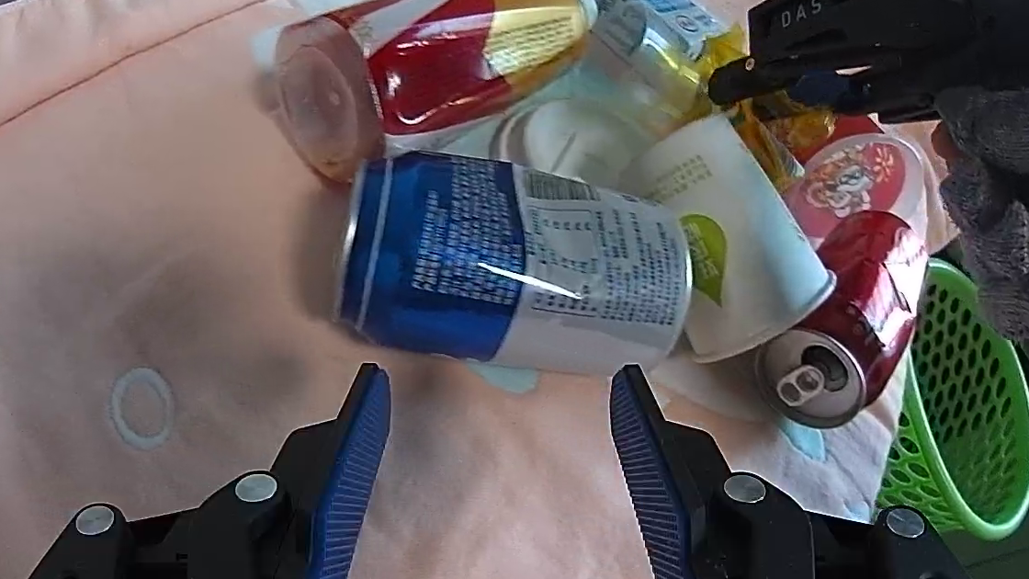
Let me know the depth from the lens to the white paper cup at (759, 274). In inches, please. 7.5in
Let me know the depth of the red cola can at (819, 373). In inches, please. 8.1in
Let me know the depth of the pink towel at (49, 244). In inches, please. 6.7in
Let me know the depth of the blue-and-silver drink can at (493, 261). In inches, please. 6.3in
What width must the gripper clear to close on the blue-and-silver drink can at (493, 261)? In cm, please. 6.5cm
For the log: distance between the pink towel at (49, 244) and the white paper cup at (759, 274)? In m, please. 0.271m
